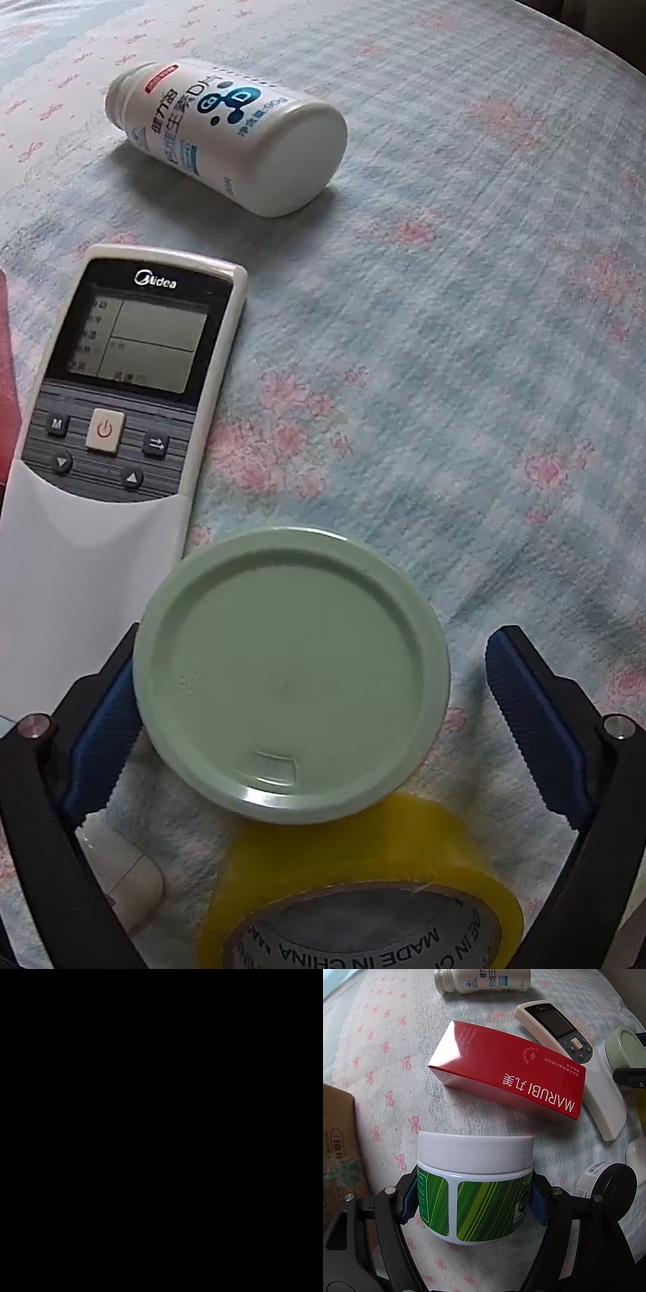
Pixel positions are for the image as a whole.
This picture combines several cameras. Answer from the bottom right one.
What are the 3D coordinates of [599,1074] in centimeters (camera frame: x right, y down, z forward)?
(11.3, -5.2, 11.0)

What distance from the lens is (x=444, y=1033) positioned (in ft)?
0.456

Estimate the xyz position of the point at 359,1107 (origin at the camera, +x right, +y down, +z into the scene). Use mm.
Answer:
(-144, -25, 132)

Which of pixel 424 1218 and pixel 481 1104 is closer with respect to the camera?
pixel 424 1218

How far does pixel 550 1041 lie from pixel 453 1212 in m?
0.149

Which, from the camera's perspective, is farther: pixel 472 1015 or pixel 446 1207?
pixel 472 1015

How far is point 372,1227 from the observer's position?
0.098 meters

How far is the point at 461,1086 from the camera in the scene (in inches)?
4.77

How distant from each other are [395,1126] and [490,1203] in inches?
4.78

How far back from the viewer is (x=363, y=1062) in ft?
0.444

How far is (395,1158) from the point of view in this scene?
5.25 inches

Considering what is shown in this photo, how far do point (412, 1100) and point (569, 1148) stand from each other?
162mm

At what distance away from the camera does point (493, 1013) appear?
0.469 feet

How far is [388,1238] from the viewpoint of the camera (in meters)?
0.043

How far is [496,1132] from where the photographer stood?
0.138 meters

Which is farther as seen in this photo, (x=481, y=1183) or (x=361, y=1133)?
(x=361, y=1133)

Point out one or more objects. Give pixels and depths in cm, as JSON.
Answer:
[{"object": "green-labelled jar", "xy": [474, 1190], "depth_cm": 6.8}]

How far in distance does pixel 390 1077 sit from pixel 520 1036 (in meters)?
0.150
